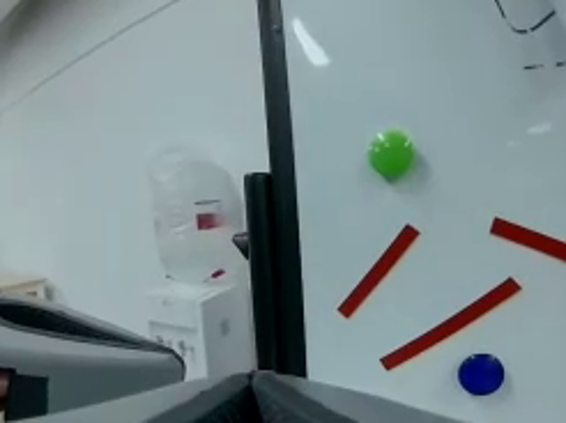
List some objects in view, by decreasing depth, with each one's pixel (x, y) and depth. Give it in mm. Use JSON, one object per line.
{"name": "white box", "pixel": [210, 327], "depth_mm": 1154}
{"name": "green round magnet", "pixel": [392, 152], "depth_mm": 211}
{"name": "blue round magnet", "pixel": [479, 375], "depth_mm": 185}
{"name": "red strip", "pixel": [507, 288], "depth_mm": 185}

